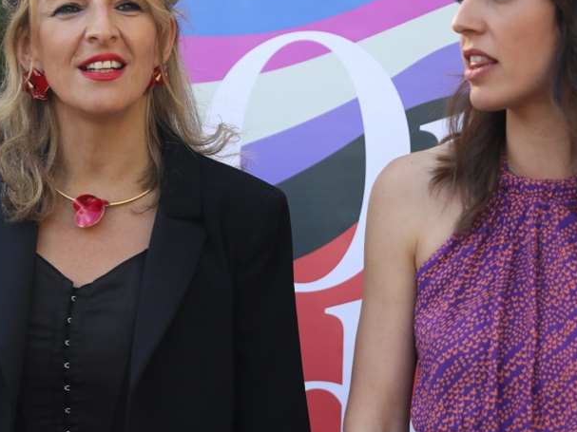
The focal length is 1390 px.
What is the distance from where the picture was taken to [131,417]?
2.44 metres

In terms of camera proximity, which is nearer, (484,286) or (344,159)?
(484,286)

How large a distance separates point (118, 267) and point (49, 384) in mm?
251

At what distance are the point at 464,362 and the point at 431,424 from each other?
13 centimetres

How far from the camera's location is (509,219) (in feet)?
8.11

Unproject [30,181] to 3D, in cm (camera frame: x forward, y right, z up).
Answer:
(262, -49, 7)

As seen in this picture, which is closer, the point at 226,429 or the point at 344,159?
the point at 226,429

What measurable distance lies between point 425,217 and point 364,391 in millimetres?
329

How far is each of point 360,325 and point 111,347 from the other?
0.46 meters

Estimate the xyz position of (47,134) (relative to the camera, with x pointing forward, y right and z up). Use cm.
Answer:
(274, -48, 16)

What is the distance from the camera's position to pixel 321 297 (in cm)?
330

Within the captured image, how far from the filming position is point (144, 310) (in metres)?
2.48

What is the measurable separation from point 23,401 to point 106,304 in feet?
0.76

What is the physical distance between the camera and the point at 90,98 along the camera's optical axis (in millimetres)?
2574

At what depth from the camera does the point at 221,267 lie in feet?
8.41

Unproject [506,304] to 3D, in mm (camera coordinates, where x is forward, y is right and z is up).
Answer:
(2407, 369, -151)

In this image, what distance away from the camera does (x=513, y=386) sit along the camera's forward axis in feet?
7.74

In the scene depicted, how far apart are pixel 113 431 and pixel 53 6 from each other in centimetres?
80

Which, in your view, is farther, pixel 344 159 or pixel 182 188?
pixel 344 159

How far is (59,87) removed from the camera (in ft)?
8.56

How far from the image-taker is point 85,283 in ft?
8.38
